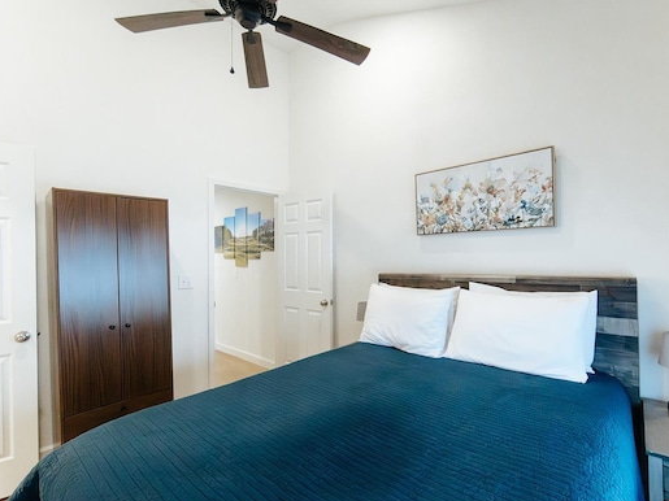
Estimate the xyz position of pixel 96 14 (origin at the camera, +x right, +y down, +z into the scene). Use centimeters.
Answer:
(-179, -178, 278)

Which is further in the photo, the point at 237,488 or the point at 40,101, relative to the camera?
the point at 40,101

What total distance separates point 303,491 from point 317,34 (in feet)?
6.49

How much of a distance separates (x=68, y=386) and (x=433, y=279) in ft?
8.52

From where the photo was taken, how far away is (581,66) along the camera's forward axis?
221cm

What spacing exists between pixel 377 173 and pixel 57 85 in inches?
97.9

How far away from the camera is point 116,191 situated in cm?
284

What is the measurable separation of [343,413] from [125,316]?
73.1 inches

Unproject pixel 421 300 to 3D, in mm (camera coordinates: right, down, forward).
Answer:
(608, 348, 2417)

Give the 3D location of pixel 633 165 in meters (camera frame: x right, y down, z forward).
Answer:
(1.77, -0.50, 2.02)

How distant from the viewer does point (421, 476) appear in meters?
1.03

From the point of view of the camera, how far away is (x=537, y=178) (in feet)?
7.60

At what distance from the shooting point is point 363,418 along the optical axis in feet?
4.67

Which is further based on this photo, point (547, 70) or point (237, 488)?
point (547, 70)

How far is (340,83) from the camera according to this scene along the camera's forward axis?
3559 mm

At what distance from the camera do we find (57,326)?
2.28 meters

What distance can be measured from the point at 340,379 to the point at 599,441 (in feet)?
3.69

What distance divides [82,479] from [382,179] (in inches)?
111

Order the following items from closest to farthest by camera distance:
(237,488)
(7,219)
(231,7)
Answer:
(237,488) → (231,7) → (7,219)

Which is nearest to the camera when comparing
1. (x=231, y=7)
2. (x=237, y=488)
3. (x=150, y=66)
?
(x=237, y=488)

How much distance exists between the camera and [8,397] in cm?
220

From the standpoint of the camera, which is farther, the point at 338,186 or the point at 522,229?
the point at 338,186

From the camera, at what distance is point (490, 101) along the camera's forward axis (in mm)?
2589
